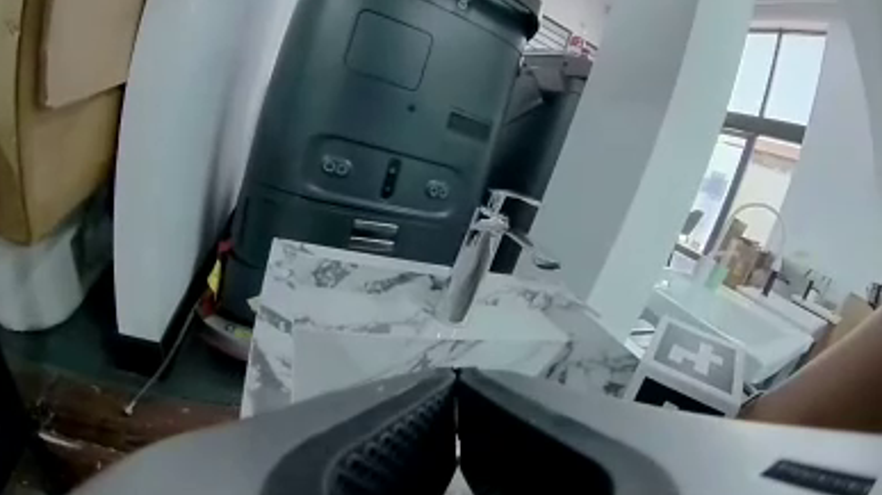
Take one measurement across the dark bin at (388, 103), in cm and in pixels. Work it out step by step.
Physical size ≈ 52.4 cm
Edges: (262, 106), (493, 161)
Size in the image = √((493 − 262)² + (161 − 106)²) = 237 px
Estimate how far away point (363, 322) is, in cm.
35.0
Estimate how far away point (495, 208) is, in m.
0.392
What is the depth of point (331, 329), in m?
0.322
